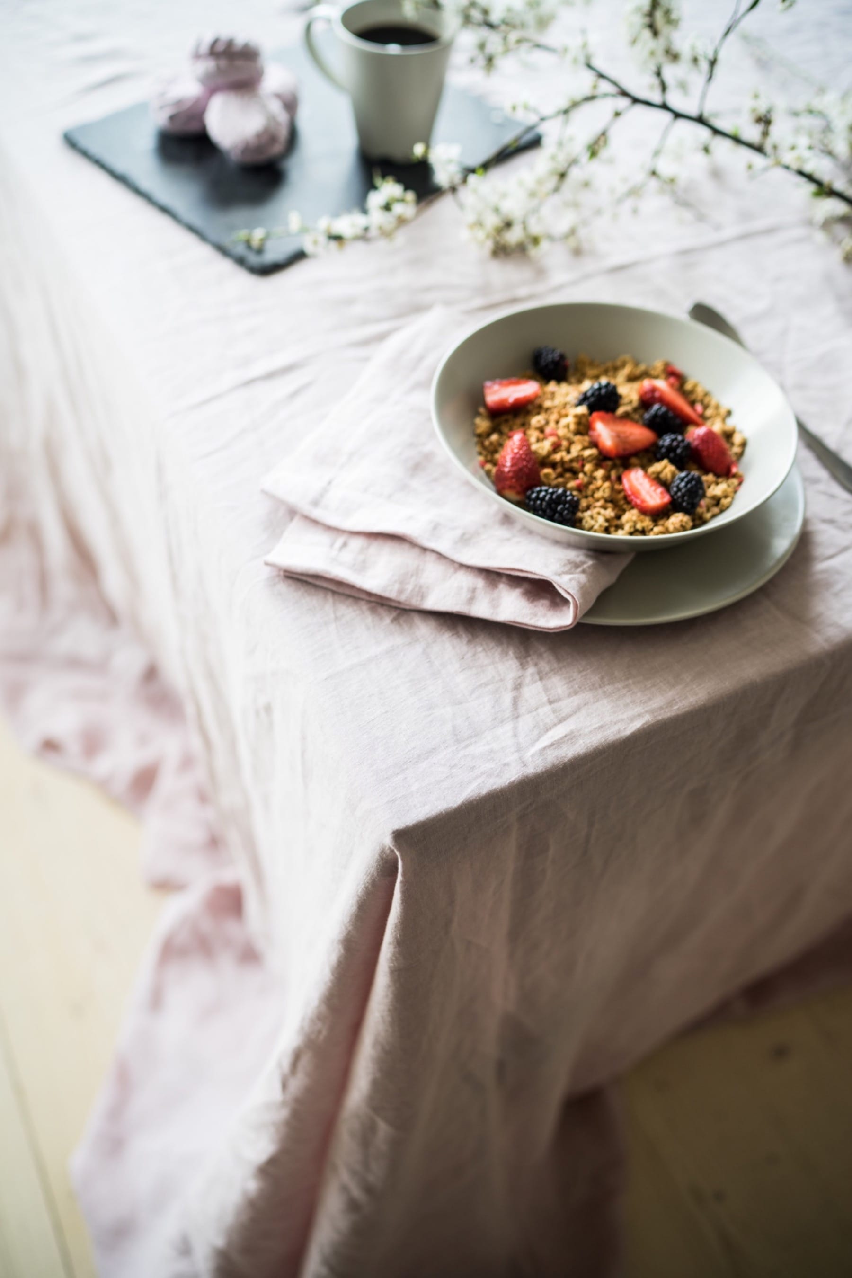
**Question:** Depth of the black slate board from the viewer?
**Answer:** approx. 79.6 cm

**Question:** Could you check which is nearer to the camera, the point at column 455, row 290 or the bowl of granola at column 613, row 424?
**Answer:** the bowl of granola at column 613, row 424

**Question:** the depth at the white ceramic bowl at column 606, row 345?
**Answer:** approx. 62.6 cm

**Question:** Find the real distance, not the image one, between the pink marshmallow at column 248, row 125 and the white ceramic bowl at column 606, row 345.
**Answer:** approx. 32.6 cm

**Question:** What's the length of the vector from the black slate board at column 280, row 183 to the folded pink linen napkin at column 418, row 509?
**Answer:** approx. 37.6 cm

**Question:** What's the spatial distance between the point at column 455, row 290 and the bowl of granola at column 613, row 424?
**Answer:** approx. 20.0 cm

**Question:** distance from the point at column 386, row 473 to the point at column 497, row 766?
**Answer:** approx. 16.5 cm

